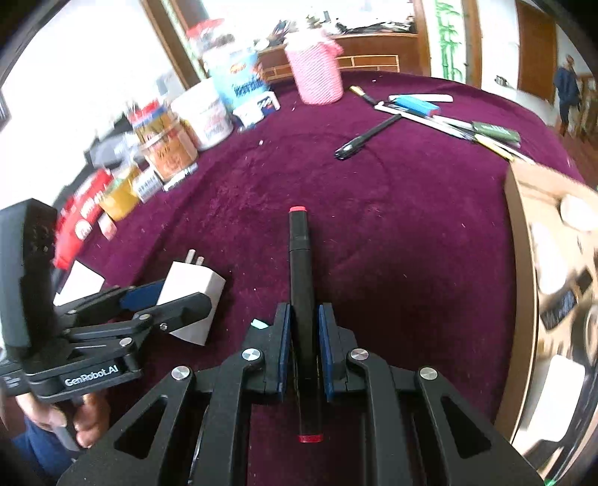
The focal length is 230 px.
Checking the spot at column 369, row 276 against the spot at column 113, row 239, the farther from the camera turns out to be the spot at column 113, row 239.
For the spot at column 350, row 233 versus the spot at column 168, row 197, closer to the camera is the spot at column 350, row 233.
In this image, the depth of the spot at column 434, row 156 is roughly 20.6 centimetres.
